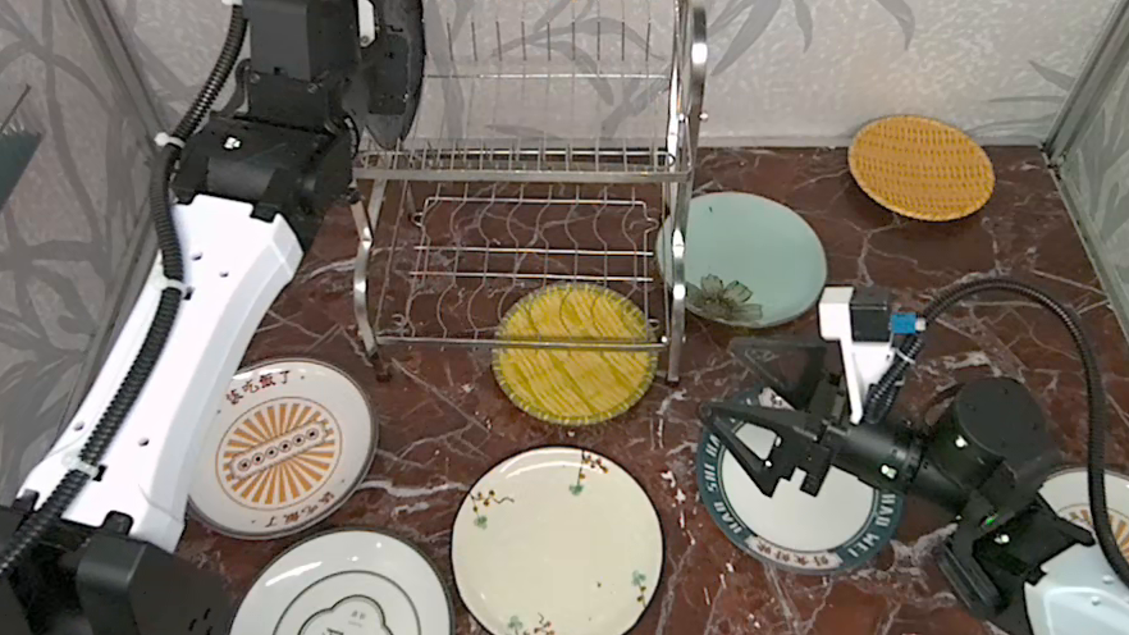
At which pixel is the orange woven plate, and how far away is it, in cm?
(924, 172), 121.3 cm
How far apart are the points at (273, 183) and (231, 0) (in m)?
0.113
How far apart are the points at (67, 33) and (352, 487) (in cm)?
61.5
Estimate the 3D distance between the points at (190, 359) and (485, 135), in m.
0.839
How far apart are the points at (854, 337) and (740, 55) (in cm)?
60.8
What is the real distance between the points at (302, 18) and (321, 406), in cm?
56.3
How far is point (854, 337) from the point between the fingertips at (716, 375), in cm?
11.8
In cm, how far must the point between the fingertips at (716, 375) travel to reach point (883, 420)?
12.7
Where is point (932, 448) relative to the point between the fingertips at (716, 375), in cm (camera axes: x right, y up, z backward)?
13.5, -3.7, 8.7
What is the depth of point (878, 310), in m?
0.649
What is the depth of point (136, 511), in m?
0.436
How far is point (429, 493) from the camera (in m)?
0.941
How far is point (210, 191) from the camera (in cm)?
52.4
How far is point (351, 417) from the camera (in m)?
0.985
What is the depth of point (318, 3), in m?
0.552
